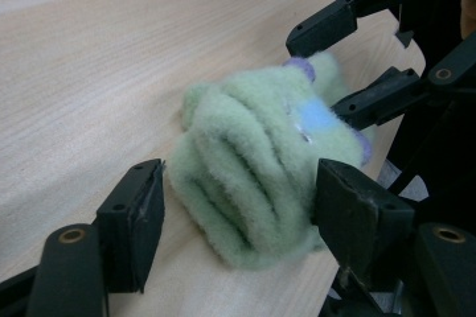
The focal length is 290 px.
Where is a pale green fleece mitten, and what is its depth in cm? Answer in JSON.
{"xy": [262, 126], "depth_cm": 10.1}
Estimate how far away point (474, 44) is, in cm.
11.6
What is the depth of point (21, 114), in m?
0.106
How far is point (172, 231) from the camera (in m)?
0.117
